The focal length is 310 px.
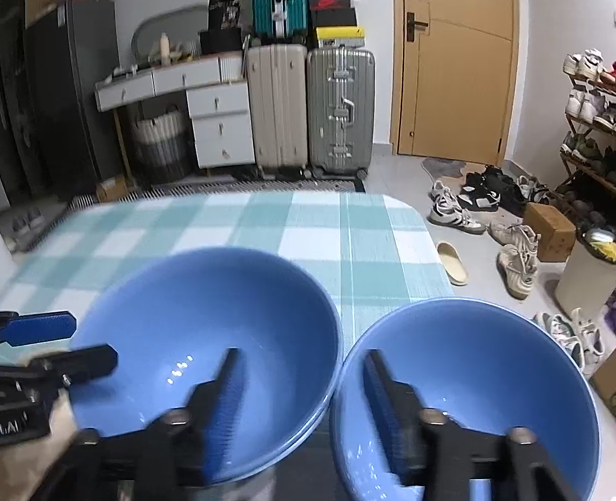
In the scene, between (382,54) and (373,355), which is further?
(382,54)

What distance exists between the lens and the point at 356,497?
104mm

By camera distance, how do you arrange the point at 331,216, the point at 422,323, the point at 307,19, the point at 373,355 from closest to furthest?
the point at 373,355, the point at 422,323, the point at 331,216, the point at 307,19

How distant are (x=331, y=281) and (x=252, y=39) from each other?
1.754 meters

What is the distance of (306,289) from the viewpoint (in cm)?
21.4

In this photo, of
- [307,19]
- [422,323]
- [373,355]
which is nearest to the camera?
[373,355]

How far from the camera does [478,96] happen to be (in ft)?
7.129

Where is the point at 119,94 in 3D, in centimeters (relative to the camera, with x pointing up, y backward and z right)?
(106.4, -160.0, -122.5)

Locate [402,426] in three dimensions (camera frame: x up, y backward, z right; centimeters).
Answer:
(-4.8, -7.3, 2.6)

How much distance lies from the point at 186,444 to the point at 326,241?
37.9 cm

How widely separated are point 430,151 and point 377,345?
2.633 m

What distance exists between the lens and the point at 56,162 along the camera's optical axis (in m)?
1.858

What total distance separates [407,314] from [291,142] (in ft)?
5.803

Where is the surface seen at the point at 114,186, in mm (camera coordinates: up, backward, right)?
(464, -1807, -1311)

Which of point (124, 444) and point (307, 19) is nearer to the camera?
point (124, 444)

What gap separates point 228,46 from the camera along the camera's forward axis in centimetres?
152.9

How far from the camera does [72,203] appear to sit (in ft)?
6.290

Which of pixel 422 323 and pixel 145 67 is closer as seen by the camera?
pixel 422 323

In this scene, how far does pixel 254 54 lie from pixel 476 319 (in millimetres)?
1795

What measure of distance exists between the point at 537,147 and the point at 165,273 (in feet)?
8.965

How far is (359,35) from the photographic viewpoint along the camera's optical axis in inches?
60.02

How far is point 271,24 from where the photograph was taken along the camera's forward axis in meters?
1.437

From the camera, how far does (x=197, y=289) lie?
9.74 inches
